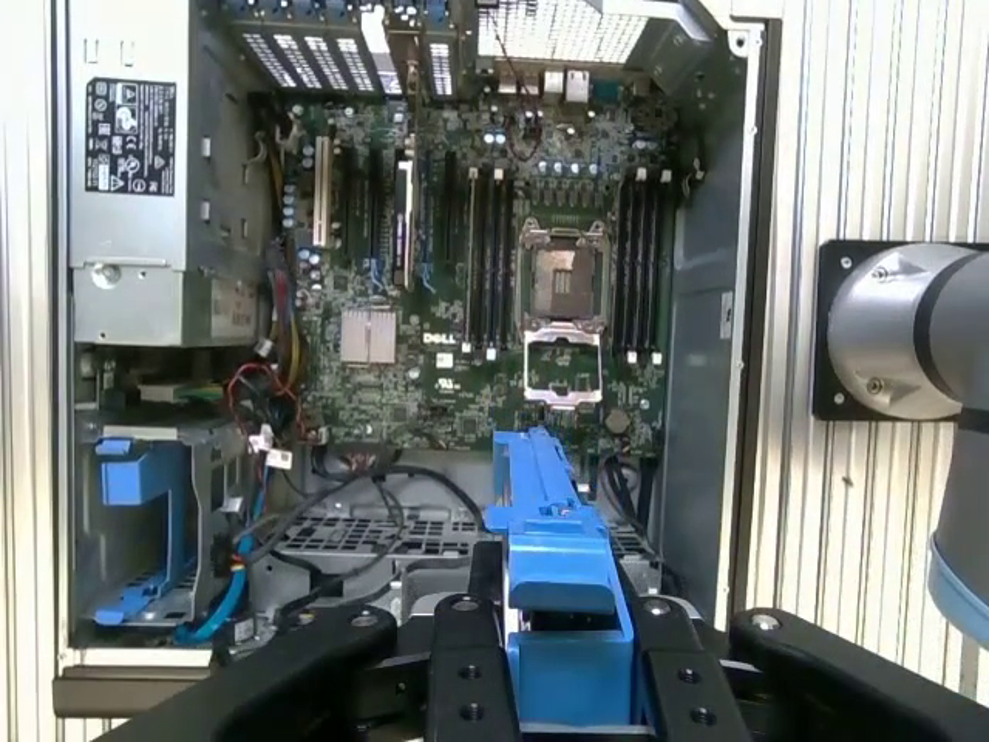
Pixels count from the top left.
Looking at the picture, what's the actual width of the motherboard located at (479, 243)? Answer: The width across the motherboard located at (479, 243) works out to 31.0 centimetres.
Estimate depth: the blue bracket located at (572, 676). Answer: Seen from the camera, the blue bracket located at (572, 676) lies at a depth of 10.6 centimetres.
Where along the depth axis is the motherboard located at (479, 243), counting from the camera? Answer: The range from the camera to the motherboard located at (479, 243) is 50.7 centimetres.
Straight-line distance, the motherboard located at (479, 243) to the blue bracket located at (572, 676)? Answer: The distance from the motherboard located at (479, 243) to the blue bracket located at (572, 676) is 43.4 centimetres.
